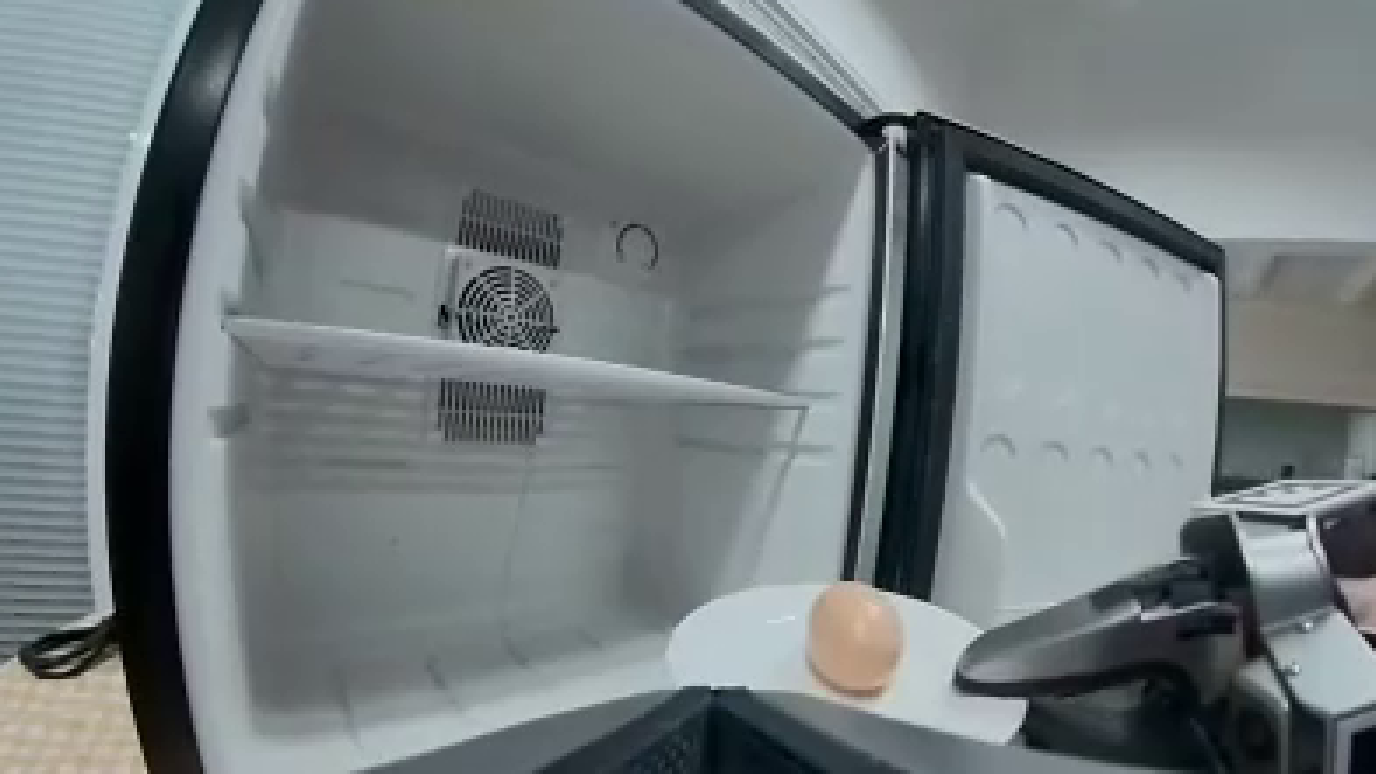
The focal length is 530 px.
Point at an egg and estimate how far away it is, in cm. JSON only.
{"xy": [856, 639], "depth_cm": 22.0}
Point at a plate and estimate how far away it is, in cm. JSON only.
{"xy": [761, 646], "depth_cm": 25.4}
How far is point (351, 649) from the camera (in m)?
0.33
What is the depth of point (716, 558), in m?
0.46
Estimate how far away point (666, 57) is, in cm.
27.3
